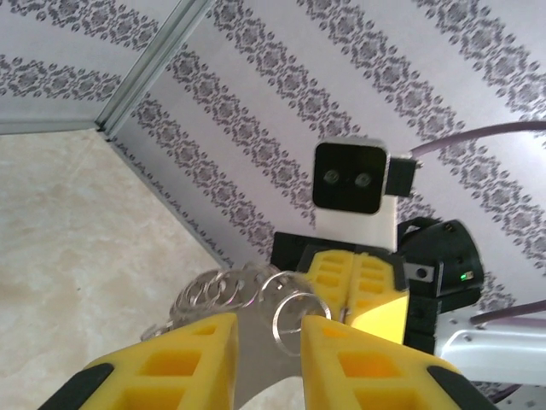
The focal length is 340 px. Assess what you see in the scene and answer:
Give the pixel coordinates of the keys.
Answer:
[205,295]

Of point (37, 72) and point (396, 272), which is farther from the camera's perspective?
point (37, 72)

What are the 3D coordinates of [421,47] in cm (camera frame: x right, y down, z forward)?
(26.8, -27.8, 57.7)

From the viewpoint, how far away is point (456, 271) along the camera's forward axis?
0.252 m

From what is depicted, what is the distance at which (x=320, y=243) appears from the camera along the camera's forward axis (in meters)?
0.207

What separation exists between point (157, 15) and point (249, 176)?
1.142 ft

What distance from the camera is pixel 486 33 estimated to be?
0.549 metres

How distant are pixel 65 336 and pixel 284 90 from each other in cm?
53.5

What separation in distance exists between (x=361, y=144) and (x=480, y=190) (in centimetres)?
54.3

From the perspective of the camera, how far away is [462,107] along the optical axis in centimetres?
58.5

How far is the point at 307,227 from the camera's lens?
2.340 ft

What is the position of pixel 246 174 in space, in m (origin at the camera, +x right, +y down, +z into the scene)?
(-0.045, -0.071, 0.717)

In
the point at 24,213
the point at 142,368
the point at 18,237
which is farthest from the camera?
the point at 24,213

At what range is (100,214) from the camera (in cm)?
53.5

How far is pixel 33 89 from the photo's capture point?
1.756 ft

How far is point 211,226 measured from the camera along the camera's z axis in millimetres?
769

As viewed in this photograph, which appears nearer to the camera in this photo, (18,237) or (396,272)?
(396,272)

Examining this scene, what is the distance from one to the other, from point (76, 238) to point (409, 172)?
45.5cm
